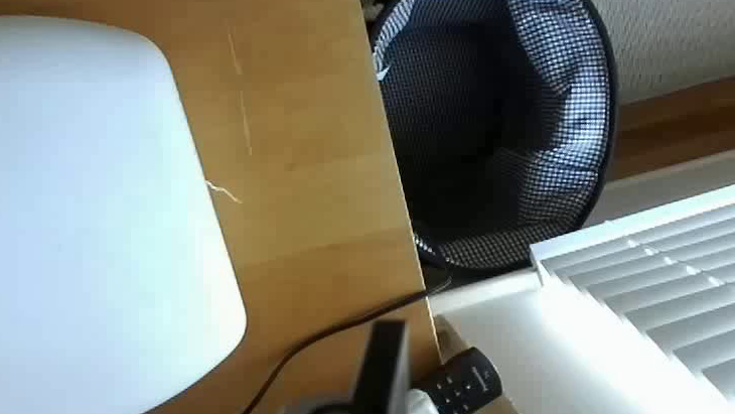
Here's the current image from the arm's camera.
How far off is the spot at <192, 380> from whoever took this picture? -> 44.2 centimetres.
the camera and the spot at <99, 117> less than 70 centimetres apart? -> Yes.
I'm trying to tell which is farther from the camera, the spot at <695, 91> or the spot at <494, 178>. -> The spot at <695, 91>.
